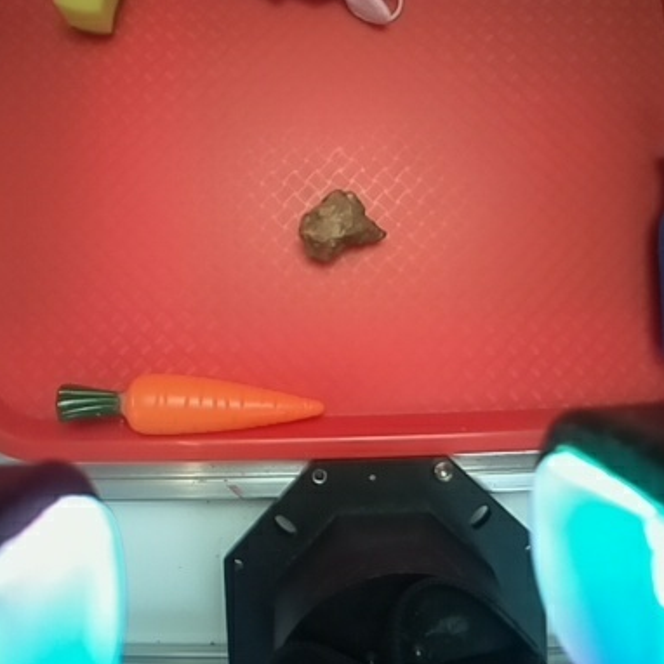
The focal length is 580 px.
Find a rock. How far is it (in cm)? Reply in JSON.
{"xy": [338, 221], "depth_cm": 29.6}
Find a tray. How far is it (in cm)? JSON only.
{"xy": [536, 79], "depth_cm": 31.8}
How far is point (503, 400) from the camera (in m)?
0.301
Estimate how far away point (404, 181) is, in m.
0.311
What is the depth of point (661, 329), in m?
0.304
